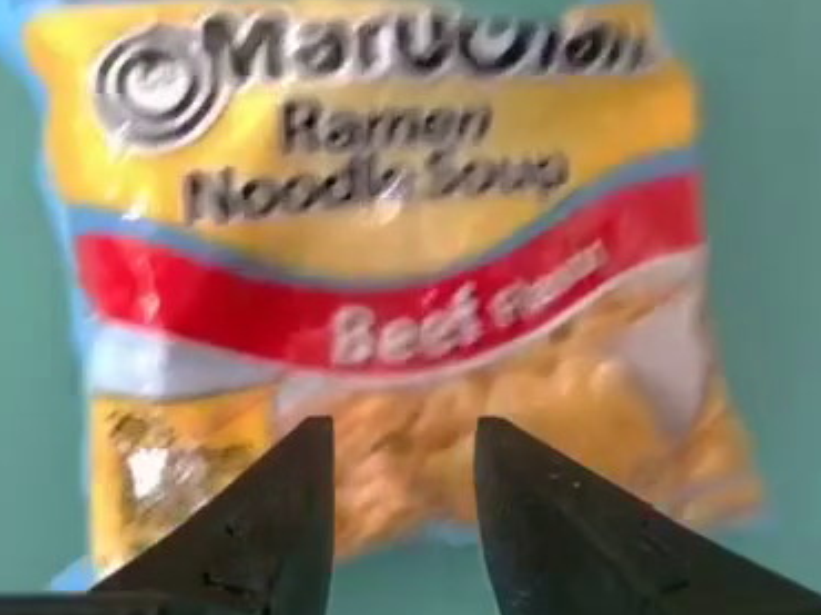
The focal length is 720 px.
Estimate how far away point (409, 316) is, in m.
0.13
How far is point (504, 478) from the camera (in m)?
0.09
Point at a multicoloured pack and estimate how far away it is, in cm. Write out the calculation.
Pixel: (371, 180)
Edges: (73, 272), (699, 221)
Apparent size = sqrt((699 - 73)**2 + (272 - 221)**2) = 628 px
Actual size ~ 11.6 cm
Distance = focal length * actual size / apparent size = 720 * 11.6 / 628 = 13.3 cm
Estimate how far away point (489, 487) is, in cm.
9.6
